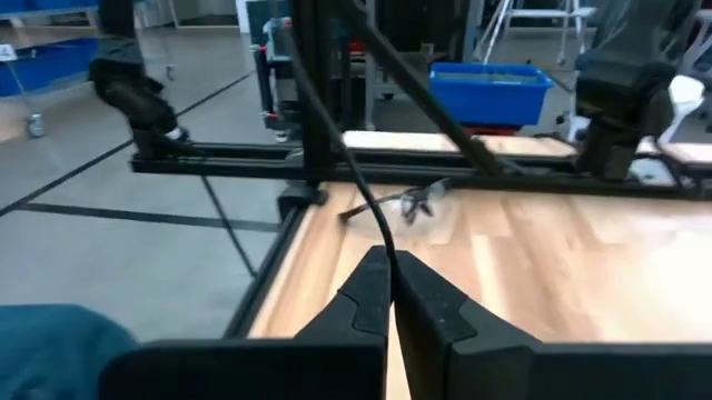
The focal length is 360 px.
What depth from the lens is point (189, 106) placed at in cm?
312.6

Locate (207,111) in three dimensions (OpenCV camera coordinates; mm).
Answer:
(-1268, -766, 3030)

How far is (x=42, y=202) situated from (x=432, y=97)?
227.7cm

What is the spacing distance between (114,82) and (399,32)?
2.90 meters

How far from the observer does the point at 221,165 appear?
0.50m

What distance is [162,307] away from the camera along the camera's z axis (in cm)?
127.0

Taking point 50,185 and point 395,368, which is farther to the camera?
point 50,185

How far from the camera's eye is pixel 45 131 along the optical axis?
2747mm

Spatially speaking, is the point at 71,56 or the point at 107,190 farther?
the point at 71,56

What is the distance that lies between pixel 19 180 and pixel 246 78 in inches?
91.68

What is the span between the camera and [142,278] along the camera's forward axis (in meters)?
1.39

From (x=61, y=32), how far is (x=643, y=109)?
444.3 cm

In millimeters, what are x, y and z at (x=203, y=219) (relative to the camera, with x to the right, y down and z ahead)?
(-740, 83, 1720)

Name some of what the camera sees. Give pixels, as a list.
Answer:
- cord strand [356,177]

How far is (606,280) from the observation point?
1.046ft

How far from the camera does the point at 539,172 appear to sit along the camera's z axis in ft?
1.45

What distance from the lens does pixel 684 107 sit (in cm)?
130.4

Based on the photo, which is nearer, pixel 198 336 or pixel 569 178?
pixel 569 178
